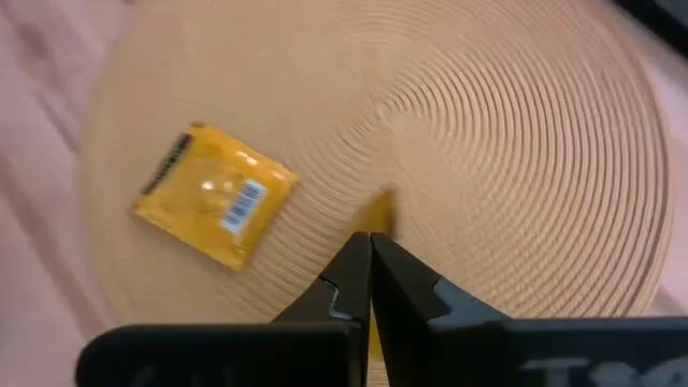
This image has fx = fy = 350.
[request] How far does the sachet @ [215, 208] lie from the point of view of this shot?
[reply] about 19 centimeters
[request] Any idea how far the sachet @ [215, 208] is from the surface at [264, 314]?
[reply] about 6 centimeters
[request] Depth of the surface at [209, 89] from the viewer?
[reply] about 23 centimeters
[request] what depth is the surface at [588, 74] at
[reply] about 24 centimeters
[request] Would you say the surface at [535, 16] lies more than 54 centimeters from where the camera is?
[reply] no
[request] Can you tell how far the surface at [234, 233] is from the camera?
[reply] about 19 centimeters
